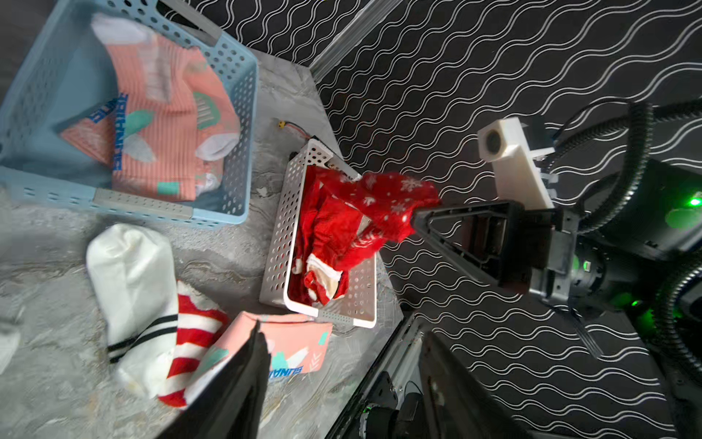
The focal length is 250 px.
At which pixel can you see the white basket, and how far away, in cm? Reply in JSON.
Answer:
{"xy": [280, 236], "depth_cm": 40.9}

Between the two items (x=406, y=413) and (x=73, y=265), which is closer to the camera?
(x=73, y=265)

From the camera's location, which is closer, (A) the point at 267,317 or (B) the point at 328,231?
(A) the point at 267,317

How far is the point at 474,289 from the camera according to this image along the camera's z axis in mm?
589

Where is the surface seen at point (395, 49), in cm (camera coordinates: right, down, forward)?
(12.5, -37.1, 61.5)

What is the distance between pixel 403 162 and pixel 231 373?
621 mm

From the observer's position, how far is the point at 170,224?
328mm

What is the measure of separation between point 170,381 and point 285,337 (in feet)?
0.42

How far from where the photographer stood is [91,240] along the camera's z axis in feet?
0.88

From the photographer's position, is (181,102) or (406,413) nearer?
(181,102)

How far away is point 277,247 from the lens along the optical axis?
403 mm

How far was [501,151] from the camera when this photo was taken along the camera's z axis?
22.3cm

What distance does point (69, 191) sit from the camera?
0.21 meters

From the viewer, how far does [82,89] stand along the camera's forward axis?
0.30 meters

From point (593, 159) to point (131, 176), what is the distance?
690mm

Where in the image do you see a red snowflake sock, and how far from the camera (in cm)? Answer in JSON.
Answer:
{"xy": [384, 205], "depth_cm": 23.7}

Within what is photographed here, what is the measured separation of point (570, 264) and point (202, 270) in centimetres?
40.2

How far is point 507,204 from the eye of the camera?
213 mm

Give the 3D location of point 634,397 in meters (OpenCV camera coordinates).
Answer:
(0.524, 0.321, 0.445)
